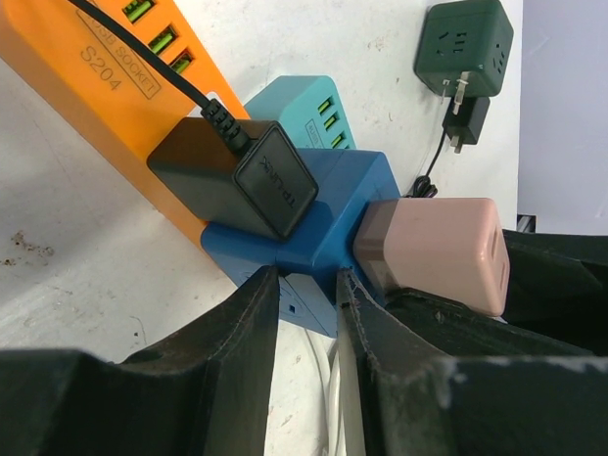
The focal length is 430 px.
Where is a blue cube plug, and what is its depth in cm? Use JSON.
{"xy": [351, 172], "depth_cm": 15.5}
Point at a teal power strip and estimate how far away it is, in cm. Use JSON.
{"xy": [300, 103], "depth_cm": 20.6}
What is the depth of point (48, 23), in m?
0.121
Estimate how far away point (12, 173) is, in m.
0.147
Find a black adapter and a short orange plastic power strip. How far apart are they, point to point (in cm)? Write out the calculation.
Black adapter: at (245, 187), depth: about 12.6 cm
Short orange plastic power strip: at (113, 98), depth: about 13.8 cm
Difference in the image plane: about 5.5 cm
Depth difference = 13.8 - 12.6 = 1.2 cm
Total distance = sqrt(difference in the image plane^2 + depth difference^2) = sqrt(5.5^2 + 1.2^2) = 5.6 cm
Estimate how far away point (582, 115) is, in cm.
60.8
